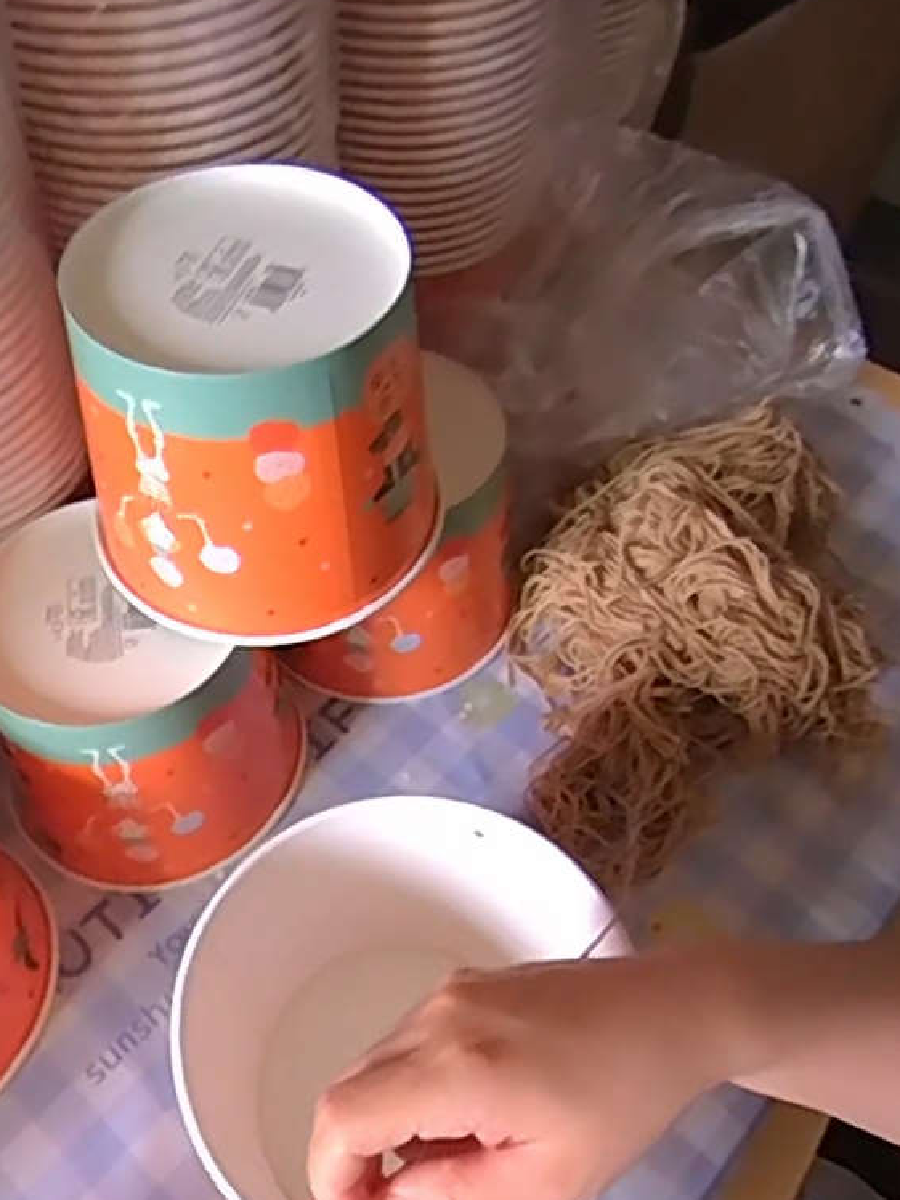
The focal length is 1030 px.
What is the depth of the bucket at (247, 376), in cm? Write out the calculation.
Edges: (247, 163), (247, 645)
True size: about 20.3 cm
Size in the image = 645 - 163 = 482 px
Depth = focal length * true size / size in the image = 1030 * 20.3 / 482 = 43.4 cm
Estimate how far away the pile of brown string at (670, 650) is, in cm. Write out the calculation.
Edges: (526, 815), (857, 606)
True size: about 21.8 cm
Size in the image = sqrt((857 - 526)^2 + (815 - 606)^2) = 391 px
Depth = focal length * true size / size in the image = 1030 * 21.8 / 391 = 57.4 cm
